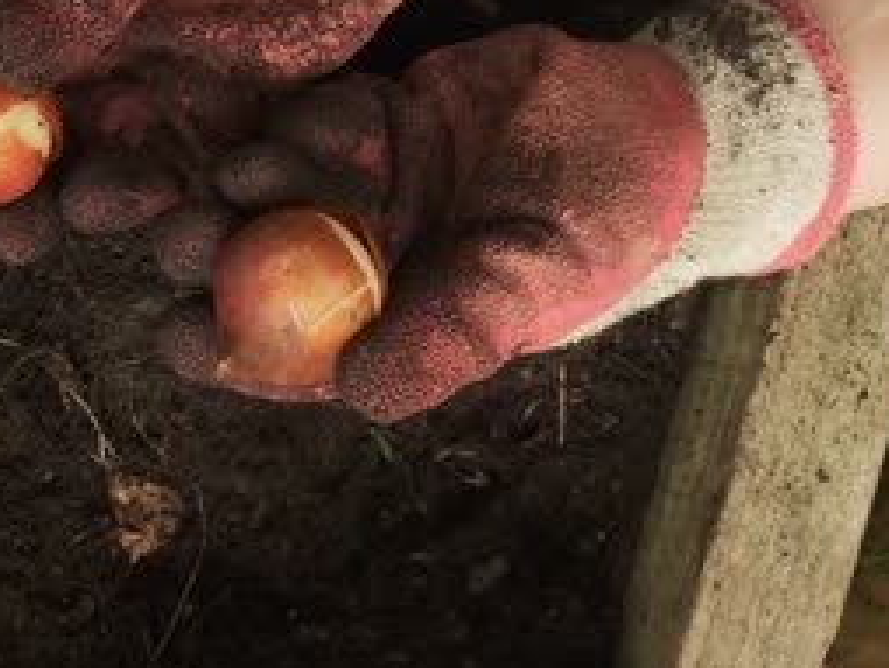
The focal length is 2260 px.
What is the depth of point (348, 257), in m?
0.582
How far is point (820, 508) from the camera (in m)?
0.682
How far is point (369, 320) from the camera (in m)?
0.590
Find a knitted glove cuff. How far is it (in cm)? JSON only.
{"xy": [754, 138], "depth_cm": 63.3}
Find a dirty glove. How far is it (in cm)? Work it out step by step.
Pixel: (554, 187)
Opposite edges: (169, 320), (841, 96)
Span in the image = √((841 - 169)² + (320 - 96)²) = 708 px
Physical span ≈ 19.6 cm
Distance = focal length × physical span / span in the image = 2260 × 19.6 / 708 = 62.6 cm
